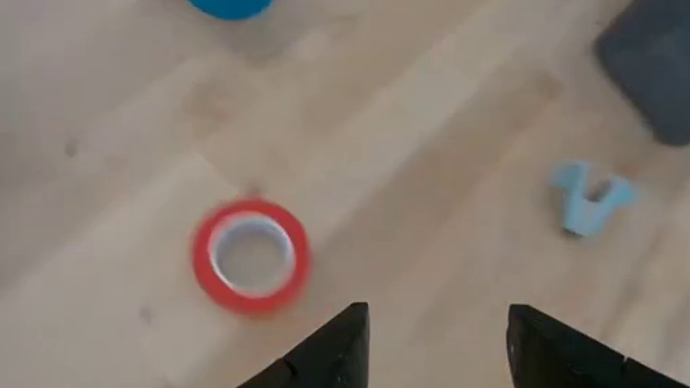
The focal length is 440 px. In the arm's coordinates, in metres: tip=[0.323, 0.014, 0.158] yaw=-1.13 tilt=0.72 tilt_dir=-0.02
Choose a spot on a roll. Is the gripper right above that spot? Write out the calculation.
Roll: at (250, 256)
Going straight down, the gripper lands at: (311, 347)
Gap right in the picture: about -0.038 m
Gap up in the picture: about 0.050 m
Picture right, in the arm's axes = (cos(yaw), sin(yaw)) = (cos(-1.13), sin(-1.13)) = (0.427, -0.904)
Picture up, in the arm's axes = (-sin(yaw), cos(yaw)) = (0.904, 0.427)
Move = gap right * picture right + gap up * picture up = -0.038 * (0.427, -0.904) + 0.050 * (0.904, 0.427) = (0.029, 0.056) m
New position = tip + move = (0.323, 0.014) + (0.029, 0.056) = (0.352, 0.070) m
Distance to move = sqrt(0.029^2 + 0.056^2) = 0.063 m
Lined up (within 0.02 m)? 0.063 >= 0.02, so no
